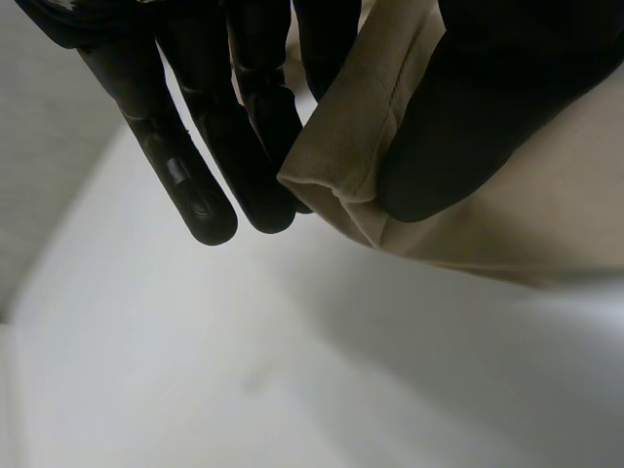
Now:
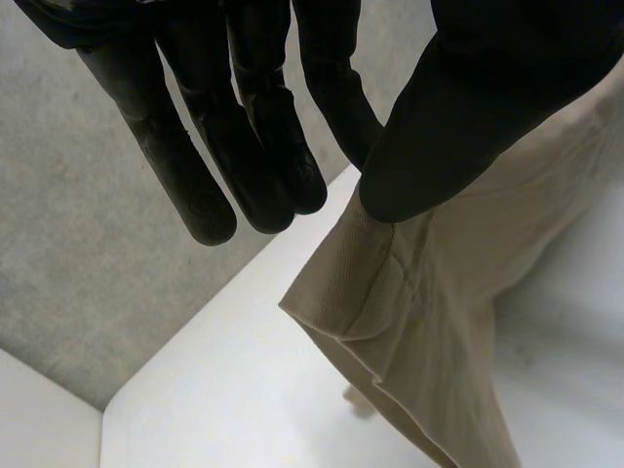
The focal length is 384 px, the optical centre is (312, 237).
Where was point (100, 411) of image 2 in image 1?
[2, 323]
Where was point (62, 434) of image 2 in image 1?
out of view
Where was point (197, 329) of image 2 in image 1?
[93, 195]
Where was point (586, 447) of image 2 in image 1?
out of view
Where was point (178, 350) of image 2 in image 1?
[76, 227]
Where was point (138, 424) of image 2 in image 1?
[47, 324]
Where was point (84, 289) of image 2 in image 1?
out of view
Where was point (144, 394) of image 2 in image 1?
[47, 289]
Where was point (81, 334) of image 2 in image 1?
out of view
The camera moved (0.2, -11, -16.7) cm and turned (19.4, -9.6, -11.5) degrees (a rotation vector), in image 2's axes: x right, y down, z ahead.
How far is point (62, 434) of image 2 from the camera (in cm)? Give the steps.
In image 1: out of view, so can't triangulate
Depth by eye ≈ 66.8 cm
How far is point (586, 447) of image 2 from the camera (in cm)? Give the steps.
In image 1: out of view, so can't triangulate
Depth by eye ≈ 29.1 cm
